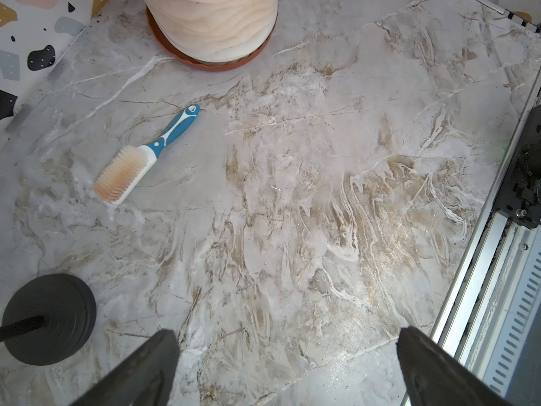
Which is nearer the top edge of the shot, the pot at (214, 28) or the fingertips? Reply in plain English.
The pot at (214, 28) is closer to the top edge than the fingertips.
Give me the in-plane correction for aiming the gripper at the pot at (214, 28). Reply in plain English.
104 millimetres to the left and 158 millimetres up, roughly.
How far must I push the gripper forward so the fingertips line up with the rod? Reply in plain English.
Something like 127 millimetres.
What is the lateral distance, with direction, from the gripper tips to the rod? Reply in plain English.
Roughly 328 millimetres to the left.
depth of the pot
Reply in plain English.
319 millimetres.
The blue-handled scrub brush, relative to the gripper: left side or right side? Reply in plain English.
Looks like left.
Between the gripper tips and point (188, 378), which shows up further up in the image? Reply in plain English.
The gripper tips are further up in the image.
